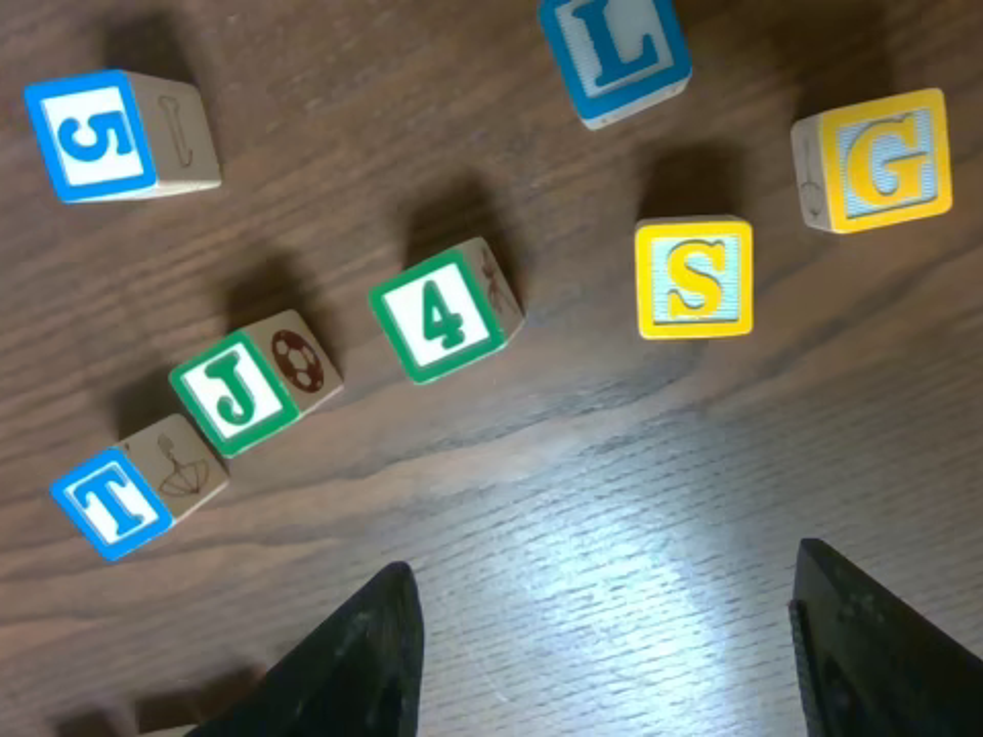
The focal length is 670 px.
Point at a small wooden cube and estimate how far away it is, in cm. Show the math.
Pixel: (451, 316)
Opposite edges: (391, 342), (506, 282)
Apparent size = √((506 - 391)² + (342 - 282)²) = 130 px
Physical size ≈ 3.7 cm
Distance from the camera = focal length × physical size / apparent size = 670 × 3.7 / 130 = 19.1 cm
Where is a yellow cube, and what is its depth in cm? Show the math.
Pixel: (873, 144)
Opposite edges: (862, 104), (887, 224)
Apparent size = √((887 - 862)² + (224 - 104)²) = 123 px
Physical size ≈ 3.0 cm
Distance from the camera = focal length × physical size / apparent size = 670 × 3.0 / 123 = 16.3 cm
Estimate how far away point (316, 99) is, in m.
0.197
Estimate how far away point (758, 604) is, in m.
0.232
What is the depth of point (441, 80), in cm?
19.3
